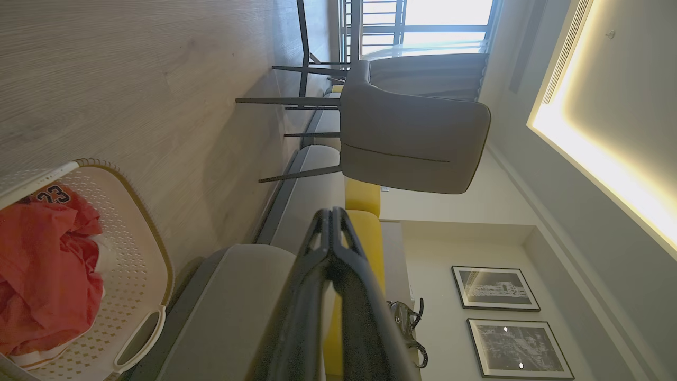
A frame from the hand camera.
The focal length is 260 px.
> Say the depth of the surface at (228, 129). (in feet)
3.1 ft
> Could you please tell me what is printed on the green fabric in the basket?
The fabric in the basket is actually red, and it has the number 23 on it.
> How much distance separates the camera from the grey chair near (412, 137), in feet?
3.1 ft
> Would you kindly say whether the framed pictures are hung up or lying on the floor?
Hung up on the wall
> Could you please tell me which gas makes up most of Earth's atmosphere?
Nitrogen
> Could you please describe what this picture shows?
It is a sideways view of a living room with a gripper in front, showing a sofa with yellow cushions, a chair, a laundry basket holding red fabric, and framed pictures on the wall.
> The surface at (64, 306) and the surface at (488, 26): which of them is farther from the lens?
The surface at (488, 26)
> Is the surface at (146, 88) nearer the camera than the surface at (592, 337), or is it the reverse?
The surface at (146, 88)
